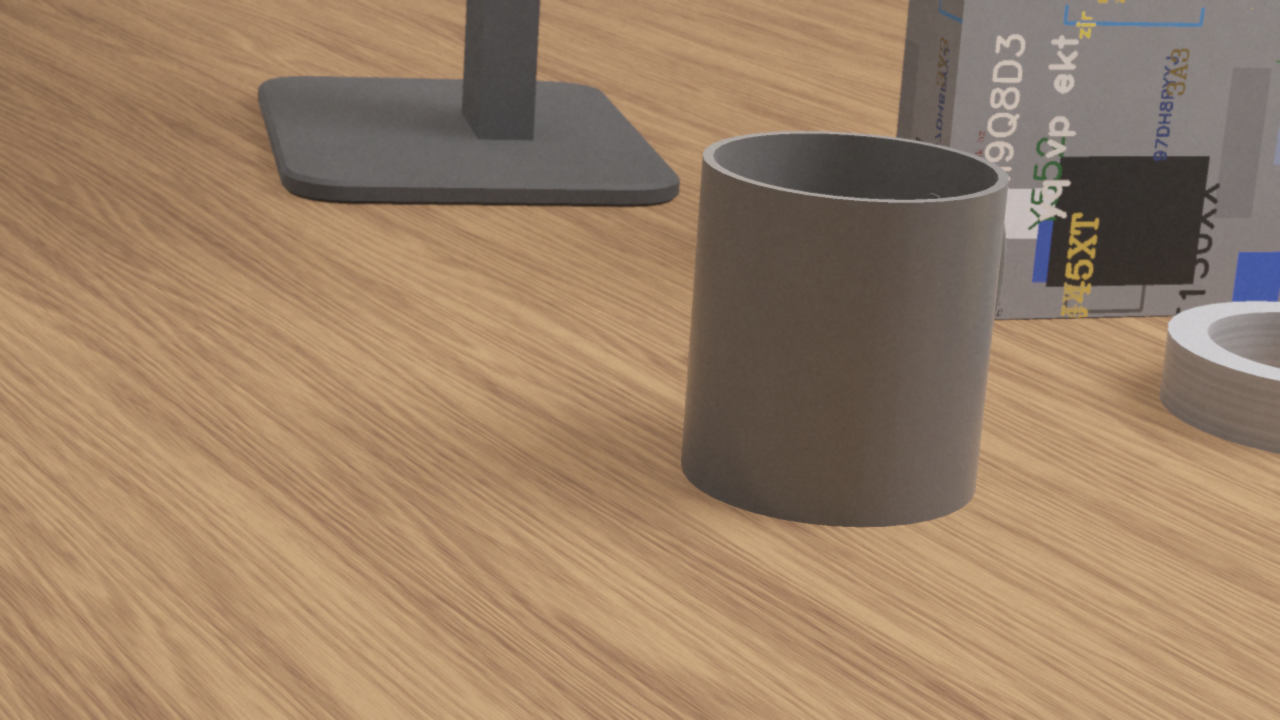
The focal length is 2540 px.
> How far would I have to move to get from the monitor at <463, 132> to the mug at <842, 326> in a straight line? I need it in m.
0.466
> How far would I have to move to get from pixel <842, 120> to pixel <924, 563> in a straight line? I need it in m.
0.596
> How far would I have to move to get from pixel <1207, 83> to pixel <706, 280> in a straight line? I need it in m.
0.286
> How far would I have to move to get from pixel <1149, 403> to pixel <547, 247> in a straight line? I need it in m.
0.260
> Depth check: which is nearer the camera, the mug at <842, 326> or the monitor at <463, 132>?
mug
